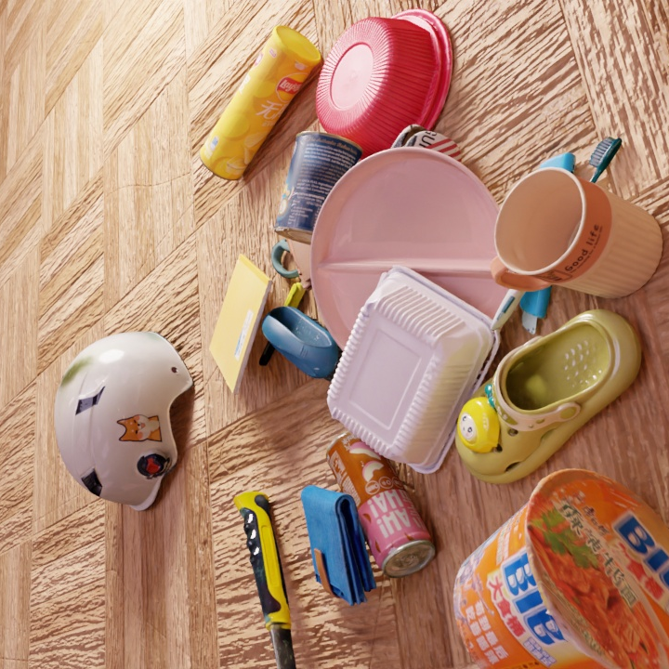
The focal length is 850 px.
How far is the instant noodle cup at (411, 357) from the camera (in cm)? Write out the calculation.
Opposite edges: (447, 291), (371, 447)
True size parallel to the image plane ≈ 16.3 cm
Apparent size = √((447 − 371)² + (447 − 291)²) = 174 px
Distance from the camera = focal length × true size ÷ apparent size = 850 × 16.3 ÷ 174 = 79.6 cm
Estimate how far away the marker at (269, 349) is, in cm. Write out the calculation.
Opposite edges: (300, 281), (263, 366)
True size parallel to the image plane ≈ 11.6 cm
Apparent size = √((300 − 263)² + (366 − 281)²) = 93 px
Distance from the camera = focal length × true size ÷ apparent size = 850 × 11.6 ÷ 93 = 106.0 cm
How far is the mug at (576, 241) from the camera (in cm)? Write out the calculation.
Opposite edges: (494, 233), (662, 233)
True size parallel to the image plane ≈ 13.3 cm
Apparent size = 662 − 494 = 168 px
Distance from the camera = focal length × true size ÷ apparent size = 850 × 13.3 ÷ 168 = 67.3 cm
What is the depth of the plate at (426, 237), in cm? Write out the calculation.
Opposite edges: (348, 172), (346, 349)
True size parallel to the image plane ≈ 17.2 cm
Apparent size = √((348 − 346)² + (349 − 172)²) = 177 px
Distance from the camera = focal length × true size ÷ apparent size = 850 × 17.2 ÷ 177 = 82.6 cm
